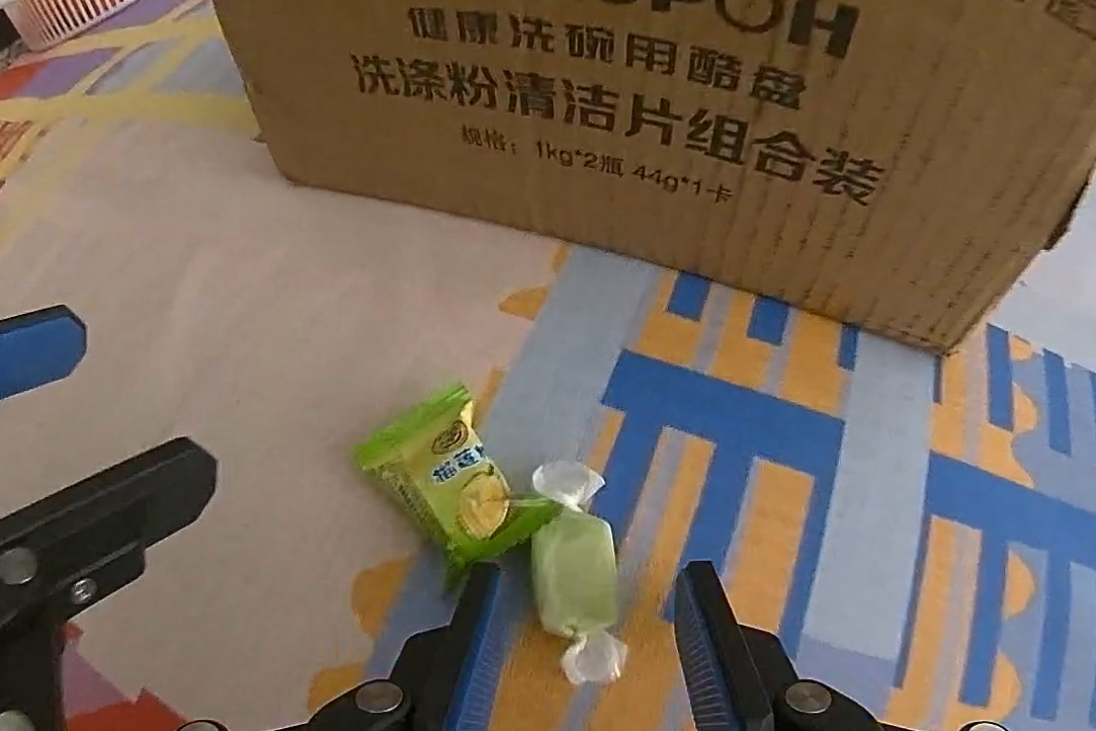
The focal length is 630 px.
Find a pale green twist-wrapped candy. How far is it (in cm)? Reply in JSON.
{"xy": [574, 549], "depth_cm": 12.7}
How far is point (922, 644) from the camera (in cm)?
12.5
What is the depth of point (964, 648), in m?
0.124
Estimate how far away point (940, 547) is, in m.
0.137
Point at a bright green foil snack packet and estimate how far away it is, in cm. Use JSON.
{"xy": [433, 463], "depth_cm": 13.3}
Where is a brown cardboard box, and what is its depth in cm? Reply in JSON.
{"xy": [805, 10], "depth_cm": 9.2}
